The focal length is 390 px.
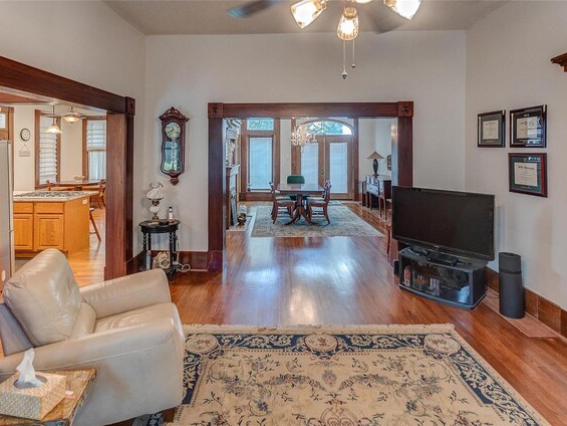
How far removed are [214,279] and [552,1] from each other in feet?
14.2

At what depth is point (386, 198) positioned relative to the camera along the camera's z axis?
9.63 m

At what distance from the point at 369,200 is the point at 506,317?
8.21m

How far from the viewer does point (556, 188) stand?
326cm

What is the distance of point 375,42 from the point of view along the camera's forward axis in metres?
4.84

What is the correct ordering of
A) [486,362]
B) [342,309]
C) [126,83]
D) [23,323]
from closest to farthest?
[23,323] < [486,362] < [342,309] < [126,83]

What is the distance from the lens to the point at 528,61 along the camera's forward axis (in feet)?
11.7

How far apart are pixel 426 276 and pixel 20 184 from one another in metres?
8.96

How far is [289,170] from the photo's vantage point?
1383 centimetres

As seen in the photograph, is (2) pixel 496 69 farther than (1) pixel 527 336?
Yes

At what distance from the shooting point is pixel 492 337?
3174 millimetres

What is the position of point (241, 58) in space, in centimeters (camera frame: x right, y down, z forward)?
(-54, -196, 492)

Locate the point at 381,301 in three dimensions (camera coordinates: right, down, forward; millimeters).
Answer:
(1015, 916, 3988)

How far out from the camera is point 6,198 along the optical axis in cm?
417

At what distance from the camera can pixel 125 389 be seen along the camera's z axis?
1.87m

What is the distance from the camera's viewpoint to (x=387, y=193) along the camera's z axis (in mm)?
9519

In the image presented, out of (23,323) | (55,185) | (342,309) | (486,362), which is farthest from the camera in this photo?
(55,185)

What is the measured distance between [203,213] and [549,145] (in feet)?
12.6

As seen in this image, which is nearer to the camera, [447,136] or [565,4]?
[565,4]

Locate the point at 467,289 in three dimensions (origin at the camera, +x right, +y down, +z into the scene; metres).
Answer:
(1.82, 0.76, 3.84)

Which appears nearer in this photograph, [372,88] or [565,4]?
[565,4]

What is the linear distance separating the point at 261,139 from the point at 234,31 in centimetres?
904

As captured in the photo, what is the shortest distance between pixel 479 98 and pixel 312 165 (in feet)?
31.1
